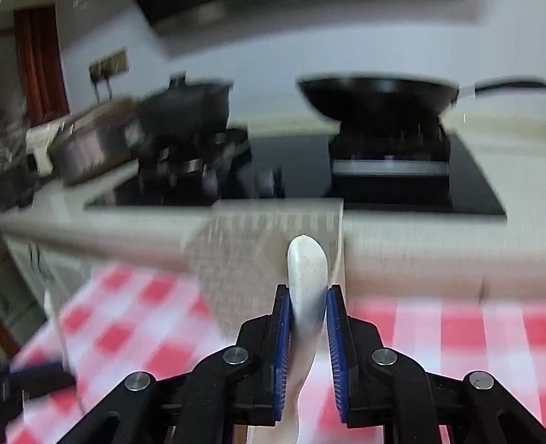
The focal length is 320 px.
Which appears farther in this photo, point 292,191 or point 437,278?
point 292,191

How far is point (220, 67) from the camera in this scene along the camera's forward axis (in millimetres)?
909

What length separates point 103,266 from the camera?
0.59 meters

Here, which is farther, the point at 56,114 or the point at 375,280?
the point at 56,114

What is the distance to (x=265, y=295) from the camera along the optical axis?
302mm

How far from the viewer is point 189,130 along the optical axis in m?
0.64

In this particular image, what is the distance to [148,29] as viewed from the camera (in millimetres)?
919

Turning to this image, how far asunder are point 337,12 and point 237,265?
0.76 meters

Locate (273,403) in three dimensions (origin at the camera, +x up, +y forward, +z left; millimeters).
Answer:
(-44, 68, 1)

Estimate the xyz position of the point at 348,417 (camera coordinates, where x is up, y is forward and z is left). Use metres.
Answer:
(-0.048, 0.065, -0.017)

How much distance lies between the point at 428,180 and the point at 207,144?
1.493 feet

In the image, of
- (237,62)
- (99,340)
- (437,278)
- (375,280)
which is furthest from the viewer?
(237,62)

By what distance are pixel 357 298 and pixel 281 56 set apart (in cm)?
72.7

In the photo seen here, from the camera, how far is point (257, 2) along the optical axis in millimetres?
690

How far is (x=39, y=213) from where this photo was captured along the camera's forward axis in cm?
70.0

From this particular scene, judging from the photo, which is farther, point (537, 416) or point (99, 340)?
point (99, 340)

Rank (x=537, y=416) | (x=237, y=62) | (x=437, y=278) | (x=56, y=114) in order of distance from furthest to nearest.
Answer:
1. (x=56, y=114)
2. (x=237, y=62)
3. (x=437, y=278)
4. (x=537, y=416)

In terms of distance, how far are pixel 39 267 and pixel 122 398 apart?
109.2 cm

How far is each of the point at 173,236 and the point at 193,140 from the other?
0.29m

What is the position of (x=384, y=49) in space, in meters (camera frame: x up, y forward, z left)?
(0.460, 0.712, -0.286)

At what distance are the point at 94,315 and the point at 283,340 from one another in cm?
48.5

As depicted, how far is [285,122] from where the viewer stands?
904 millimetres

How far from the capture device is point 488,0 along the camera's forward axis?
52.3 centimetres
